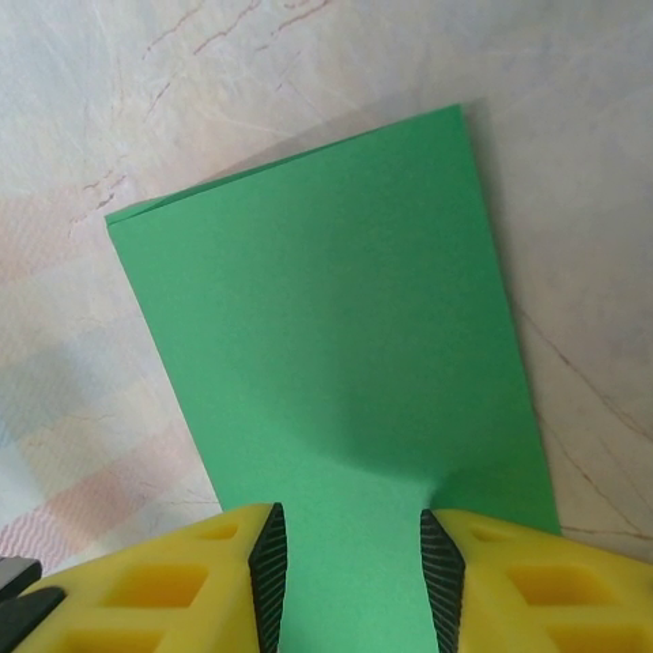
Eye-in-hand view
Give the vertical distance between the gripper's pointing direction and the green sheet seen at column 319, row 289 in the hand-mounted camera view. In cm, please. Answer: up by 4.1 cm
How much more forward travel do the fingers need to be level with the green sheet? In cm, please. Answer: 1.0 cm
how far sideways is the green sheet from the tool tip
In cm, please. Answer: left by 0.6 cm
